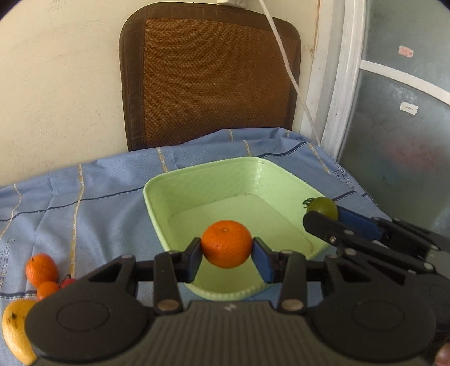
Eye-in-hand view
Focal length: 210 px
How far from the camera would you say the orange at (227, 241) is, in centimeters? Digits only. 12.8
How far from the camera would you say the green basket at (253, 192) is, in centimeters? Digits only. 30.3
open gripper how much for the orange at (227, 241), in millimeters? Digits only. 33
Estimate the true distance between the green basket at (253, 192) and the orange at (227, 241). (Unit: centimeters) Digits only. 18.1
